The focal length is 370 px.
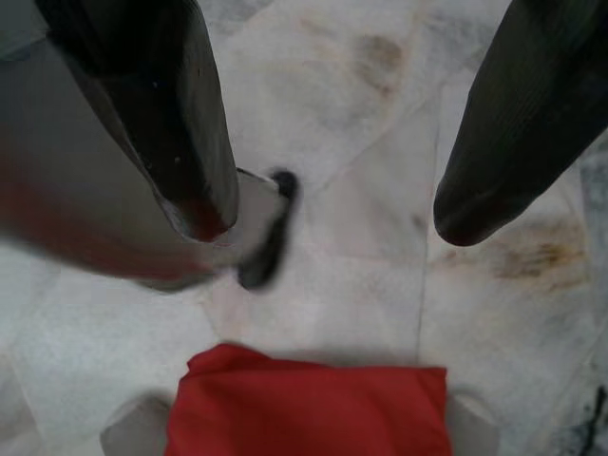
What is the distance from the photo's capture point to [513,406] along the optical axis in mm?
561

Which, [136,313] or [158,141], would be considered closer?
[158,141]

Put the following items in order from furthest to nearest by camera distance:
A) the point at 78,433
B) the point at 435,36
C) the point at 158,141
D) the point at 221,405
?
the point at 435,36 > the point at 78,433 > the point at 221,405 > the point at 158,141

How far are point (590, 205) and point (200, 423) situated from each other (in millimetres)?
675

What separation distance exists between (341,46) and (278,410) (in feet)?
1.89

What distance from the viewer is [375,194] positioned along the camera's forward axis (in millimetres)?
604

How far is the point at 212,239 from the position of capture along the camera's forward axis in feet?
0.31

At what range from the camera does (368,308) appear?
0.58 meters

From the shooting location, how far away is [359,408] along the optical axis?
1.473 ft

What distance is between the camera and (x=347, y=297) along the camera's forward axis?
58.1 cm

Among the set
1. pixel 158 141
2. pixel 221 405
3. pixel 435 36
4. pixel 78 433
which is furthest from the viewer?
pixel 435 36

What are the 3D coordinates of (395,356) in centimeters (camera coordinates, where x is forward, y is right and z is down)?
(56.9, 13.5, 18.8)

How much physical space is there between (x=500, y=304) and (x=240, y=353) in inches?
16.07

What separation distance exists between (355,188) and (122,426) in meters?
0.48

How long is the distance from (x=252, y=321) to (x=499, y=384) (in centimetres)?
38.9

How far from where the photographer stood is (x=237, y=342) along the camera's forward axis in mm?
567

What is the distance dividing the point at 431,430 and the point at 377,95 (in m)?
0.51

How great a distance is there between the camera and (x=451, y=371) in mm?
567

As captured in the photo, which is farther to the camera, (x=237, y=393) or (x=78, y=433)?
(x=78, y=433)

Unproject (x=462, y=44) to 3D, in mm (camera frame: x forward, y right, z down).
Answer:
(647, 271, -332)

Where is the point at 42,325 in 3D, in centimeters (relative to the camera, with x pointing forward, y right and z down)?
(57.1, -40.8, 14.2)

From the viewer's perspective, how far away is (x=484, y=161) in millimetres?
74
